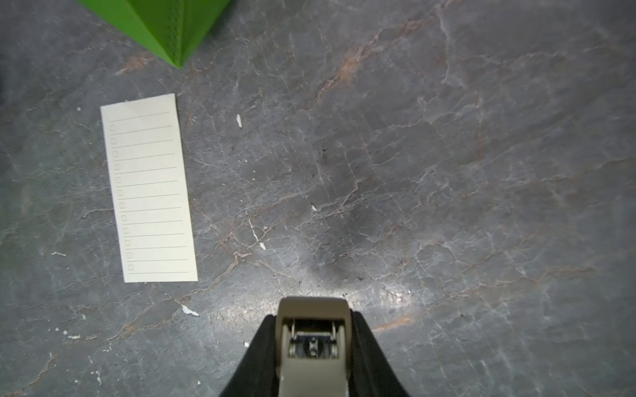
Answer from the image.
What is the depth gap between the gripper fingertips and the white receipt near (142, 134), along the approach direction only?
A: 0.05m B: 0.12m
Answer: B
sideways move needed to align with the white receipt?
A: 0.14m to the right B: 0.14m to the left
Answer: B
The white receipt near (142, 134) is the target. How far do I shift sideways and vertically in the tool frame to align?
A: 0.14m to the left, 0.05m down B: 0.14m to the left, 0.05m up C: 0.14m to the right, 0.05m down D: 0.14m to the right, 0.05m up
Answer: B
